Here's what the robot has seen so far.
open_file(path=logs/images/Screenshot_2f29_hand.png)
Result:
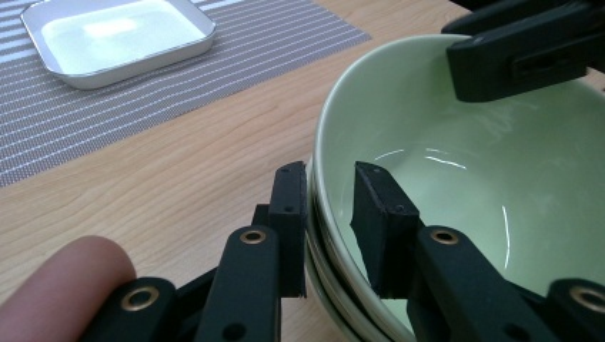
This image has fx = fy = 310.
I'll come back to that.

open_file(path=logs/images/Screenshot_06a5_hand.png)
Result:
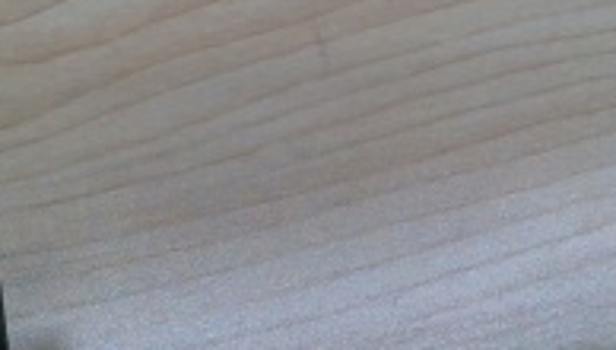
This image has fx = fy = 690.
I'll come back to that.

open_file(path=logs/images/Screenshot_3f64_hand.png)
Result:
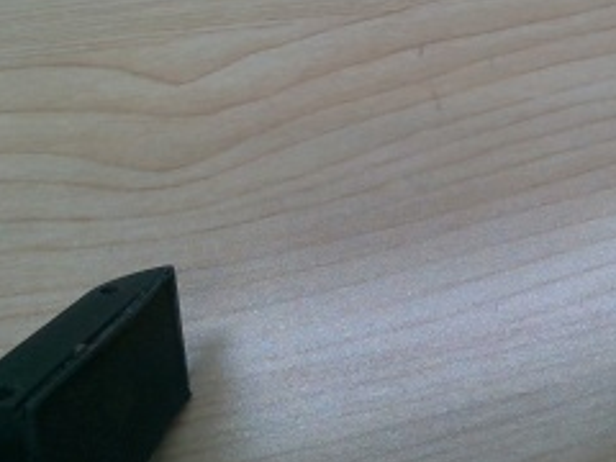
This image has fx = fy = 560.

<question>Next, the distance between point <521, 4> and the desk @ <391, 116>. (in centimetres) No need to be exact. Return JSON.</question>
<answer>{"answer_cm": 5}</answer>
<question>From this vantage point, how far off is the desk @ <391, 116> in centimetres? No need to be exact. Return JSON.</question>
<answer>{"answer_cm": 12}</answer>
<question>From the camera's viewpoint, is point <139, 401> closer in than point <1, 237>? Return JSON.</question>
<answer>{"answer": true}</answer>
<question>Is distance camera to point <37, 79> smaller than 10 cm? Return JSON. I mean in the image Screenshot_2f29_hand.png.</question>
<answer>{"answer": false}</answer>
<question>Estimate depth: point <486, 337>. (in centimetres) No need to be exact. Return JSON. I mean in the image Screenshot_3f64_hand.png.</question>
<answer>{"answer_cm": 10}</answer>
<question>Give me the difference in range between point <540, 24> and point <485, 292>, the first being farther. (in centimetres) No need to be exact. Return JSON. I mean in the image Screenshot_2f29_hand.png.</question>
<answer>{"answer_cm": 5}</answer>
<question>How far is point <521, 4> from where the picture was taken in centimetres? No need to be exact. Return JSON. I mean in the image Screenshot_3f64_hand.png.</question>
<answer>{"answer_cm": 14}</answer>
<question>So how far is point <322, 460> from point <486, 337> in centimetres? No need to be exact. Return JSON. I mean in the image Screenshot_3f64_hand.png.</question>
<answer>{"answer_cm": 4}</answer>
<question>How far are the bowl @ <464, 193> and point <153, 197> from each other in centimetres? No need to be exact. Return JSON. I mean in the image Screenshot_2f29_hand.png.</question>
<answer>{"answer_cm": 19}</answer>
